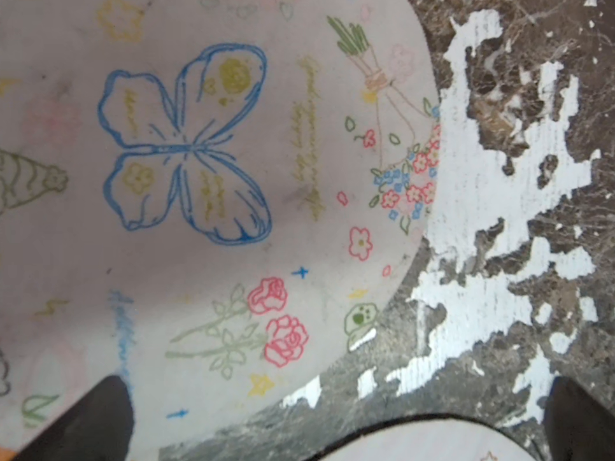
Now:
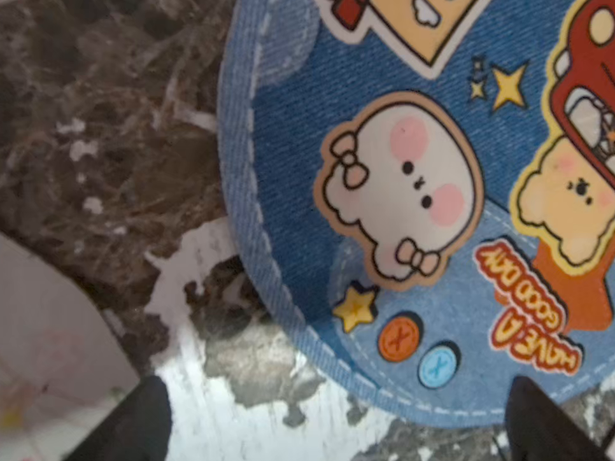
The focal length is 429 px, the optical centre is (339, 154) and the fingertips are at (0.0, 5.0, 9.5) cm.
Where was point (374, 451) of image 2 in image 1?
[551, 214]
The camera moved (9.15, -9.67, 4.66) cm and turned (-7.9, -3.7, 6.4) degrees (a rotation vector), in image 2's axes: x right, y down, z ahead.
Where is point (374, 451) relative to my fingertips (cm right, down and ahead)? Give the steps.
Match in image 1: (551, 214)
Lens distortion: small
Corrected for the turn = (551, 214) rotated by (7.9, 3.7, -6.4) degrees = (587, 129)
Disparity in y = 129 − 451 = -322 px
Pixels from centre = 129 − 154 = -25 px
Depth = (focal length × move down − pixels from centre × move ahead) ÷ disparity = (429 × (-9.67) − (-25) × 4.66) ÷ (-322) = (-4148.43 − (-116.5)) ÷ (-322) = -4031.93 ÷ (-322) = 12.5 cm
Right of the camera ≈ 1.0 cm
Down from the camera ≈ 8.1 cm
Offset = (right, down, depth) − fingertips = (1.0, 8.1, 12.5) − (0.0, 5.0, 9.5) = (1.0, 3.1, 3.0) cm
Between the fingers? no
